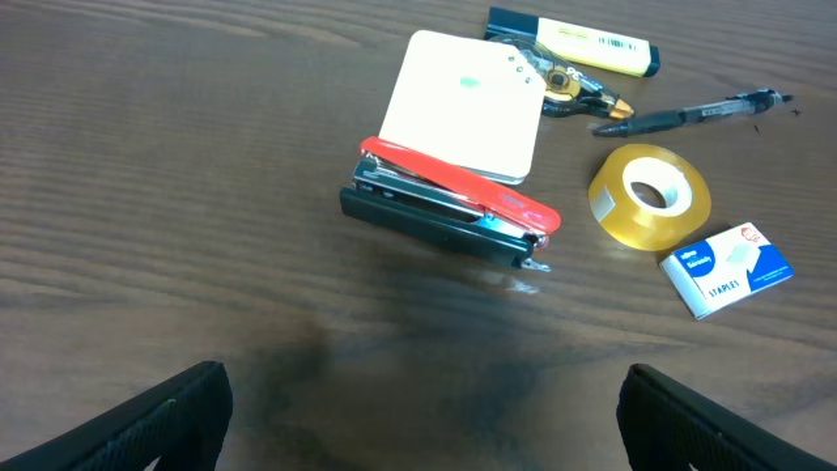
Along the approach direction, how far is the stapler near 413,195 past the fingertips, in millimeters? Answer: I'd say 115 millimeters.
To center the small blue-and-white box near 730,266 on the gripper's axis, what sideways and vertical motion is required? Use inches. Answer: The gripper should go 5.7 inches right and 1.1 inches down.
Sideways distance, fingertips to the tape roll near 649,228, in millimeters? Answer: About 110 millimeters right.
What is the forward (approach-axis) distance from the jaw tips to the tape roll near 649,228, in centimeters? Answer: The tape roll near 649,228: 11.5 centimeters.
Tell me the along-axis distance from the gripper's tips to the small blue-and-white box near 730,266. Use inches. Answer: Something like 4.0 inches.
